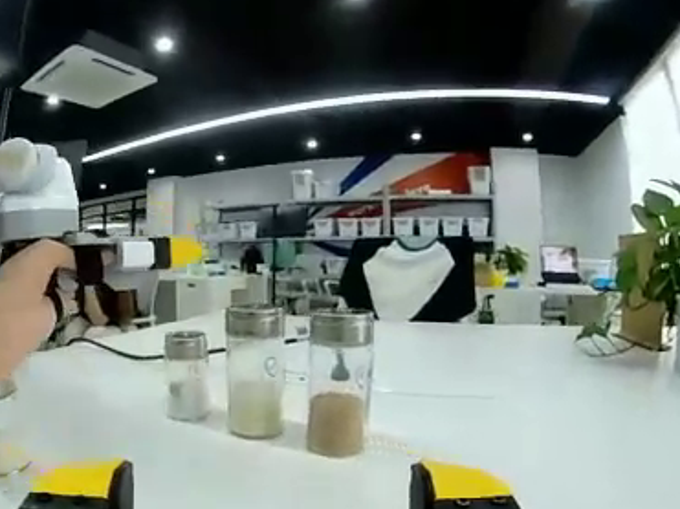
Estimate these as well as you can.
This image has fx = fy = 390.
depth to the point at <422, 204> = 5.19 meters
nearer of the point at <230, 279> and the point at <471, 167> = the point at <230, 279>
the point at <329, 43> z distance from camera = 3.17 meters
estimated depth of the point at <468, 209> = 4.96 meters
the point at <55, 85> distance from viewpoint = 2.44 meters
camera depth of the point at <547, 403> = 0.40 meters
